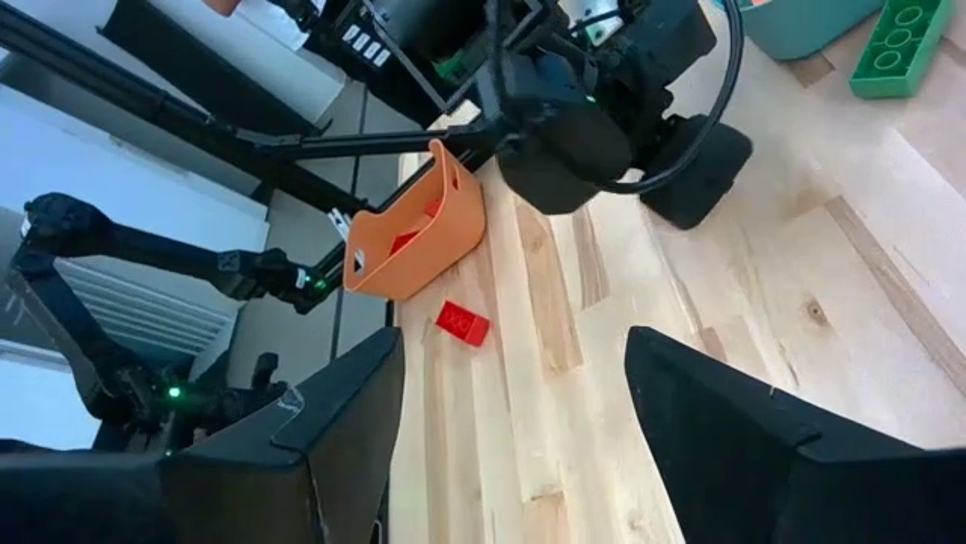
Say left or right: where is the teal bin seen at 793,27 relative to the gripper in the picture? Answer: right
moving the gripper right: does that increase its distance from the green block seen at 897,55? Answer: no
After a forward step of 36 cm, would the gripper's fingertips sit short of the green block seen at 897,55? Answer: no
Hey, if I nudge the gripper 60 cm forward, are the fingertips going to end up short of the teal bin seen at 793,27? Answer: no
